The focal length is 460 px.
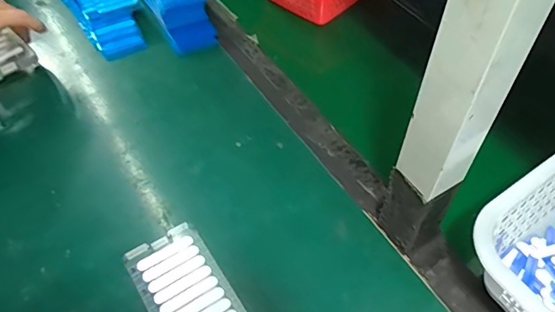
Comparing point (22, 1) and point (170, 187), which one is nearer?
point (170, 187)

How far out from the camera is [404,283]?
0.402 metres

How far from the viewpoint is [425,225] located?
0.393 m

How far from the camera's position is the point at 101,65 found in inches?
23.87

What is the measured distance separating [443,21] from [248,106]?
314mm

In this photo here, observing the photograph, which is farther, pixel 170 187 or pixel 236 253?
pixel 170 187

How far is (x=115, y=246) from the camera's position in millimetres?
443

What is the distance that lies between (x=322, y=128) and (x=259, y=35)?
0.304 meters

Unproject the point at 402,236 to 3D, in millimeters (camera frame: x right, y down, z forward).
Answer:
(112, 72, 405)

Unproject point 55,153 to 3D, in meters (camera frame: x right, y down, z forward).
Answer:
(-0.234, -0.002, 0.519)

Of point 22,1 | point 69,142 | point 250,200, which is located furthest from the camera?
point 22,1

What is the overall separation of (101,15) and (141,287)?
0.387 meters

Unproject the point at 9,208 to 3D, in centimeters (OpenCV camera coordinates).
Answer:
(-26.3, 5.2, 48.6)

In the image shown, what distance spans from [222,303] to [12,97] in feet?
1.272

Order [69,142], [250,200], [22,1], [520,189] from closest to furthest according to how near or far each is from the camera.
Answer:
[520,189]
[250,200]
[69,142]
[22,1]

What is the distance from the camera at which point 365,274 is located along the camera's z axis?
41.1cm

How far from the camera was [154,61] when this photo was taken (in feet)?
2.025

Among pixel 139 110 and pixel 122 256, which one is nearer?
pixel 122 256

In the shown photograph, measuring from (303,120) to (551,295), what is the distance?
1.013 ft

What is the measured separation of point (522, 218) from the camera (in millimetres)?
403

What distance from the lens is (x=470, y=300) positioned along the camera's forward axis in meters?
0.396

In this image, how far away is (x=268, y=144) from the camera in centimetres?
51.6

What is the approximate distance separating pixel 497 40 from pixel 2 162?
1.650ft
